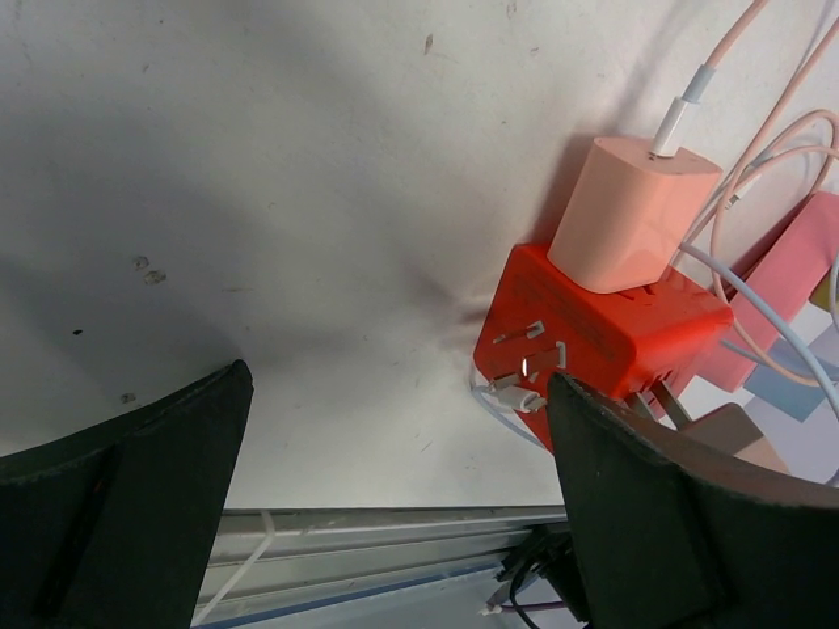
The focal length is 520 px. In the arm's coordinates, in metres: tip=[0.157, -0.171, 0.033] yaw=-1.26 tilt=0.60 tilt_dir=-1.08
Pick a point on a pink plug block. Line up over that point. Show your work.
Pink plug block: at (796, 262)
Spot straight below the gripper: (354, 324)
Offset right in the picture ≈ 0.263 m
Offset up in the picture ≈ -0.064 m (measured in the arm's xy plane; from this camera angle, the point appears above the landing spot)
Picture right, in the arm's axes = (cos(yaw), sin(yaw)) = (cos(-1.26), sin(-1.26)) = (0.306, -0.952)
Picture up, in the arm's axes = (-sin(yaw), cos(yaw)) = (0.952, 0.306)
Move = offset right * picture right + offset up * picture up = 0.263 * (0.306, -0.952) + (-0.064) * (0.952, 0.306) = (0.020, -0.270) m
New position = tip + move = (0.157, -0.171) + (0.020, -0.270) = (0.177, -0.441) m
Length of the move = sqrt(0.020^2 + (-0.270)^2) = 0.271 m
Lined up before moving (within 0.02 m)? 0.271 >= 0.02, so no
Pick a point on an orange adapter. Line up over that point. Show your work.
Orange adapter: at (633, 340)
Spot straight below the gripper: (354, 324)
Offset right in the picture ≈ 0.063 m
Offset up in the picture ≈ 0.007 m (measured in the arm's xy plane; from this camera angle, the point appears below the landing spot)
Picture right, in the arm's axes = (cos(yaw), sin(yaw)) = (cos(-1.26), sin(-1.26)) = (0.306, -0.952)
Picture up, in the arm's axes = (-sin(yaw), cos(yaw)) = (0.952, 0.306)
Move = offset right * picture right + offset up * picture up = 0.063 * (0.306, -0.952) + 0.007 * (0.952, 0.306) = (0.026, -0.058) m
New position = tip + move = (0.157, -0.171) + (0.026, -0.058) = (0.183, -0.229) m
Length of the move = sqrt(0.026^2 + (-0.058)^2) = 0.064 m
Lined up before moving (within 0.02 m)? 0.064 >= 0.02, so no
